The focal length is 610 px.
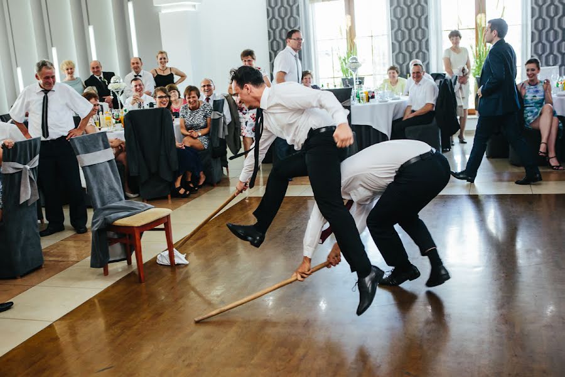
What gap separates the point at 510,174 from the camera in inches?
249

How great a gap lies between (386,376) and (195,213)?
342 cm

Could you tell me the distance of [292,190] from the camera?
6.36 metres

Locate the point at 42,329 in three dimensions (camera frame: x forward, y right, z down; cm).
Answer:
(330, -129, 76)

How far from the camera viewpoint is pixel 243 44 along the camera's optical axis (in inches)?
436

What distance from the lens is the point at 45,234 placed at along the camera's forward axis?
531cm

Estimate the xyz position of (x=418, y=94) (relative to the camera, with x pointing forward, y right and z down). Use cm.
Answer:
(745, 165, -114)

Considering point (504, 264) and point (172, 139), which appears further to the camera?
point (172, 139)

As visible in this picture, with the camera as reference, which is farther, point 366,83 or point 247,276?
point 366,83

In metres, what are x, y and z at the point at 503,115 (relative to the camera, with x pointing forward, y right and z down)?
(5.72, 2.06, -0.68)

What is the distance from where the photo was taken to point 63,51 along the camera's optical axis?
1096 cm

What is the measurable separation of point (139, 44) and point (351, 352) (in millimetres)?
9174

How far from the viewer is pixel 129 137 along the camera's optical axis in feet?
20.3

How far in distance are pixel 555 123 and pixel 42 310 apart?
521cm

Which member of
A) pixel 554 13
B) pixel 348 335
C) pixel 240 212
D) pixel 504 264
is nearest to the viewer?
pixel 348 335

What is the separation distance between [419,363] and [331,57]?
29.4ft

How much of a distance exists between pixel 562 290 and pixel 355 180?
4.18 feet

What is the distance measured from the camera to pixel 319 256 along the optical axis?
420 cm

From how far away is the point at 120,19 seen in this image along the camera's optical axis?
1080cm

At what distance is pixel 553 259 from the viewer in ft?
12.2

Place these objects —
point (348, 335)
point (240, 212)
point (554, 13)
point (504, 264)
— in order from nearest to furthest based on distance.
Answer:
point (348, 335)
point (504, 264)
point (240, 212)
point (554, 13)

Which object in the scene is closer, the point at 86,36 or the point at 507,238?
the point at 507,238

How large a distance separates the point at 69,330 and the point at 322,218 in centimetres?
147
